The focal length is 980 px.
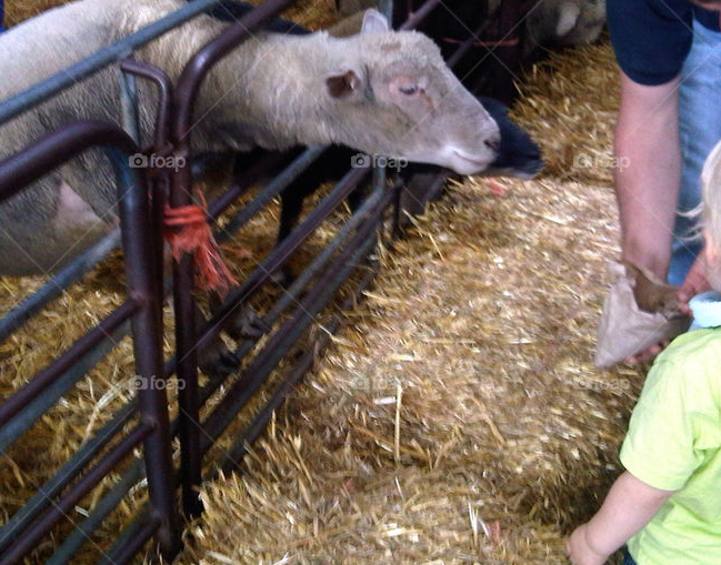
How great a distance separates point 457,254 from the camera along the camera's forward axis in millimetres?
3754

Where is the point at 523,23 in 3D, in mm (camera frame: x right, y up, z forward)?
(883, 1399, 5257)

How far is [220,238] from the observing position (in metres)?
2.62

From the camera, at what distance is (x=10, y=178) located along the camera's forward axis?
5.38 ft

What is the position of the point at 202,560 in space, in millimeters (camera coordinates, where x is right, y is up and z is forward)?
(-396, -696, 2484)

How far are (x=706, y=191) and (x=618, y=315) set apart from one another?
839 millimetres

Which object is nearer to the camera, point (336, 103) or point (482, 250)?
point (336, 103)

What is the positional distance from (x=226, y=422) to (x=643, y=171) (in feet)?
4.38

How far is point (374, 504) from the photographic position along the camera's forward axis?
102 inches

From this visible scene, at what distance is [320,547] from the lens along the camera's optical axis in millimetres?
2458

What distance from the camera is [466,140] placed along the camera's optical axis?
10.7 ft

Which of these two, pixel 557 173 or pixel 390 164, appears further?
pixel 557 173

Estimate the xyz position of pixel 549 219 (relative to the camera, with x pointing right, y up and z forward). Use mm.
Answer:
(771, 259, 3999)

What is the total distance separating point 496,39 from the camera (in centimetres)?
473

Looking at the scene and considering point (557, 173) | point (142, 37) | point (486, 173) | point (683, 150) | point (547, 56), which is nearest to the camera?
point (142, 37)

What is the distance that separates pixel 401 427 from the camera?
2990 millimetres

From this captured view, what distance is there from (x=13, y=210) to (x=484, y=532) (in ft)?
5.23

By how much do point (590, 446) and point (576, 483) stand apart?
0.13 meters

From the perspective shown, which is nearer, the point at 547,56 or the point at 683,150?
the point at 683,150

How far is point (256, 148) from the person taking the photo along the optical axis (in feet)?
10.7

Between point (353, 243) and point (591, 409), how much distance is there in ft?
3.35

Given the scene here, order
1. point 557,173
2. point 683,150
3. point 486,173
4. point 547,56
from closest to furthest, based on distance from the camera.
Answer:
point 683,150 < point 486,173 < point 557,173 < point 547,56

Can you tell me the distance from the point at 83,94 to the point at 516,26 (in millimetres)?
2576
